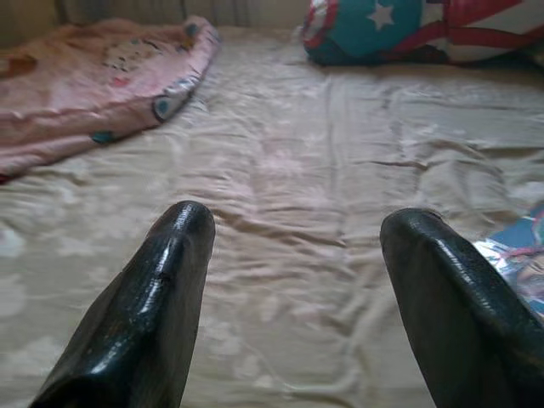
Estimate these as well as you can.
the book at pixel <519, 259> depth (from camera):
38 cm
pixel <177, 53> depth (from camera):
91 cm
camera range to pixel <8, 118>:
55 cm
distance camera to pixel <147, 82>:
76 cm
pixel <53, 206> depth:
46 cm
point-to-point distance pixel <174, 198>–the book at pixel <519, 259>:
44 cm
